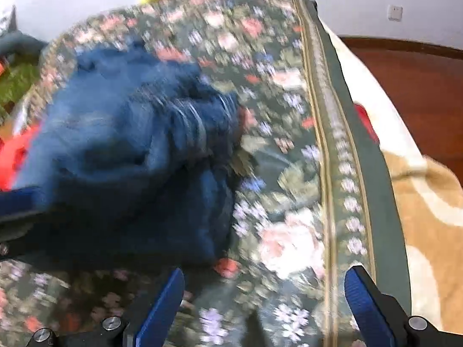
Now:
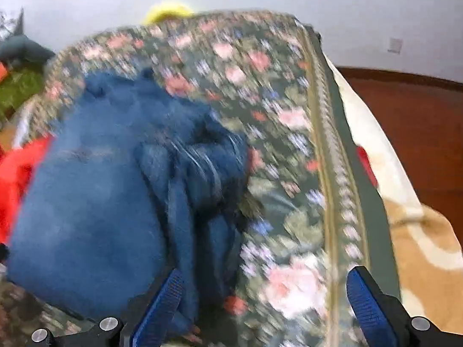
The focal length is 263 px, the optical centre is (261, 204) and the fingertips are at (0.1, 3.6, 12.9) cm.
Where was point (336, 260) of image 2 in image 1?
[333, 215]
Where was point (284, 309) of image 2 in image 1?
[278, 269]
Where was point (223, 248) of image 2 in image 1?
[213, 206]
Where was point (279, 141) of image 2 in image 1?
[273, 101]
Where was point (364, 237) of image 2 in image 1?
[363, 193]
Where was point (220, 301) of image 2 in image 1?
[212, 262]
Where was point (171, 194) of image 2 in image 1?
[154, 145]
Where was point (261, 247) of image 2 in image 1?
[253, 205]
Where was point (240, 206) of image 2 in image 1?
[231, 164]
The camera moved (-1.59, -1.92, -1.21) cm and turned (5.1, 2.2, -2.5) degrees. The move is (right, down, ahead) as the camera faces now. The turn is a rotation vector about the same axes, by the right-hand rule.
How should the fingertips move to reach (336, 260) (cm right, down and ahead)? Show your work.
Match in image 1: (333, 215)
Lens distortion: too large to triangulate
Depth by eye ≈ 21.7 cm
Right of the camera ≈ 6.4 cm
Down from the camera ≈ 4.9 cm
From the fingertips = (right, down, depth) − fingertips = (6.4, 4.9, 21.7) − (0.1, 3.6, 12.9) = (6.3, 1.3, 8.8) cm
If I closed now, would that point be between the fingertips? no
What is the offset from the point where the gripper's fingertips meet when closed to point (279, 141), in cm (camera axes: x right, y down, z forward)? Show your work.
Match in image 1: (273, 101)
Lens distortion: too large to triangulate
Depth by eye ≈ 33.8 cm
Right of the camera ≈ 2.4 cm
Down from the camera ≈ -8.3 cm
From the fingertips = (right, down, depth) − fingertips = (2.4, -8.3, 33.8) − (0.1, 3.6, 12.9) = (2.3, -11.9, 20.9) cm
If I closed now, would that point be between the fingertips? no
